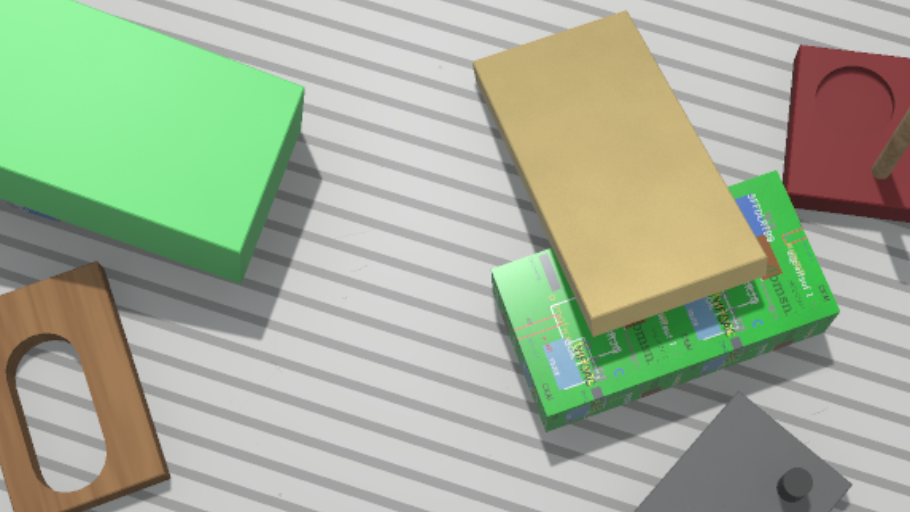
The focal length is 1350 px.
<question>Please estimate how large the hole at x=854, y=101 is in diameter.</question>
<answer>2.9 centimeters</answer>
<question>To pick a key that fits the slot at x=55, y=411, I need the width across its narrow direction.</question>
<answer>2.6 centimeters</answer>
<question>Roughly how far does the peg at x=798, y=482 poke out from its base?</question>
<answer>1.2 centimeters</answer>
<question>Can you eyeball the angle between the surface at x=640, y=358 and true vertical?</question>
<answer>90°</answer>
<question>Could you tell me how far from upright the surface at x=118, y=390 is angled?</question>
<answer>90°</answer>
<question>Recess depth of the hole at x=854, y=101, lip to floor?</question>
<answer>0.3 centimeters</answer>
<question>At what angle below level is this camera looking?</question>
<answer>70°</answer>
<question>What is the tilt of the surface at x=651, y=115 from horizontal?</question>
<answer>18°</answer>
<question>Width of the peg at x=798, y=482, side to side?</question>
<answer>1.0 centimeters</answer>
